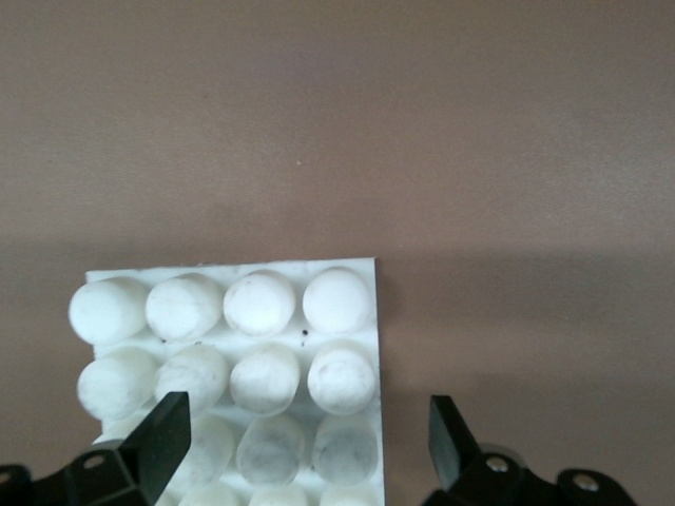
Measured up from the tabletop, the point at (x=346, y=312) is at 22 mm.
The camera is 177 mm above the tabletop.
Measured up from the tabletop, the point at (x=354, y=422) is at 15 mm.
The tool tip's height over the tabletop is 19 mm.
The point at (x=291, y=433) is 15 mm above the tabletop.
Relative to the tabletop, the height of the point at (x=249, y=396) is 20 mm.
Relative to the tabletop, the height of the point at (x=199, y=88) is 0 mm.
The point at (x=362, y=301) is 21 mm above the tabletop.
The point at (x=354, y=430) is 19 mm above the tabletop.
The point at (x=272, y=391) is 20 mm above the tabletop.
